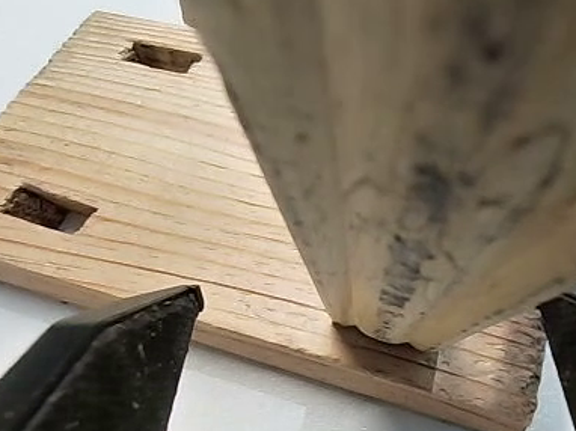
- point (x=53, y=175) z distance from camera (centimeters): 17.8
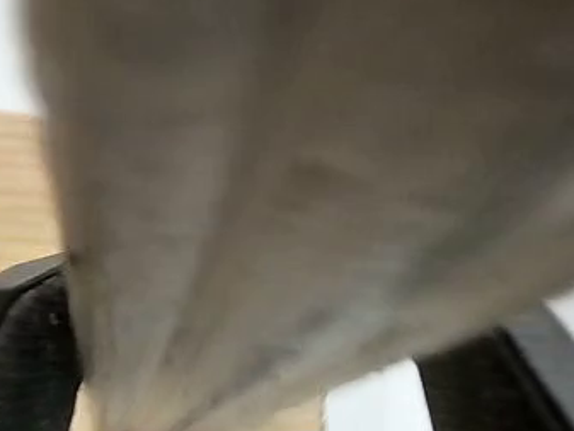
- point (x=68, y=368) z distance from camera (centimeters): 7.7
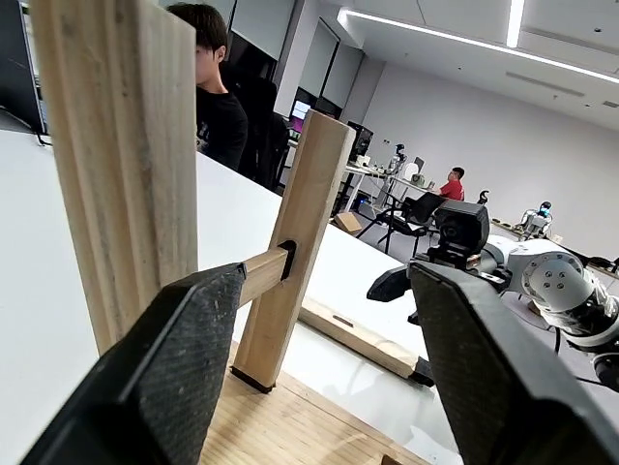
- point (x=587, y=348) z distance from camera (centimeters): 32.1
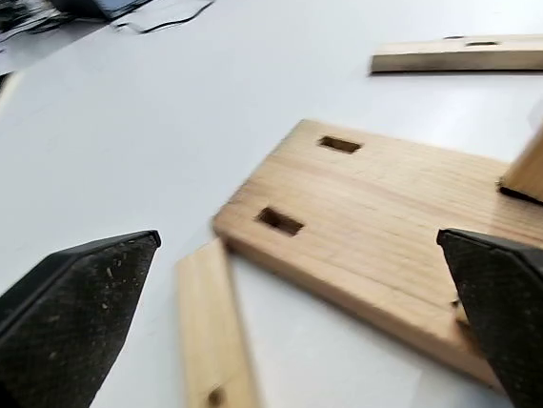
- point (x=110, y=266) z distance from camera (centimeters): 7.5
